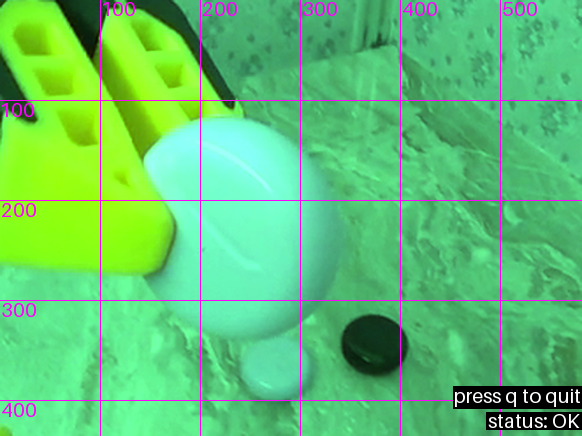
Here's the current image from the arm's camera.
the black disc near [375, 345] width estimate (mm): 49
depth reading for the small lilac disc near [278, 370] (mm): 473
